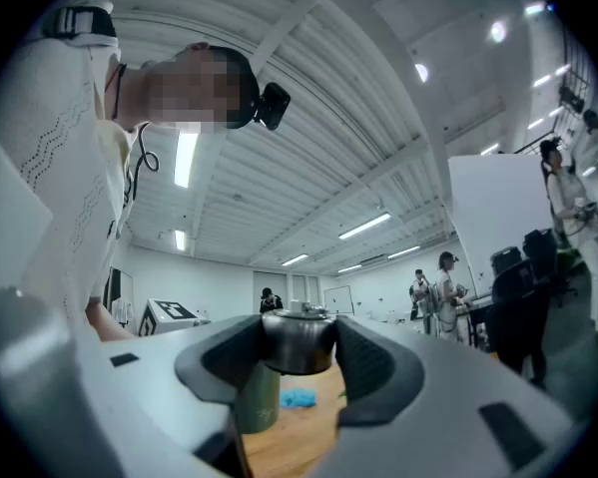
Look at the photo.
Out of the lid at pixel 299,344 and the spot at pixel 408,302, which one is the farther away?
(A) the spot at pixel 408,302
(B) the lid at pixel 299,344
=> A
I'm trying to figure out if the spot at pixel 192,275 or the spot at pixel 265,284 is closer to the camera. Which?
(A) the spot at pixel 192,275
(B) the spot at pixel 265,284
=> A
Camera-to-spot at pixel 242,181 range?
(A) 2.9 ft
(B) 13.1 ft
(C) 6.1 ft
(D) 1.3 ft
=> C
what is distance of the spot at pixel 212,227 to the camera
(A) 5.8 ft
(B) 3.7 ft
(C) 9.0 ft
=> C
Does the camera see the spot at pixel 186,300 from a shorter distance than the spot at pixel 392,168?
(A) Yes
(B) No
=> B
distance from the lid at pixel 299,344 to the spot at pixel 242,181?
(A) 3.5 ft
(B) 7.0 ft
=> B
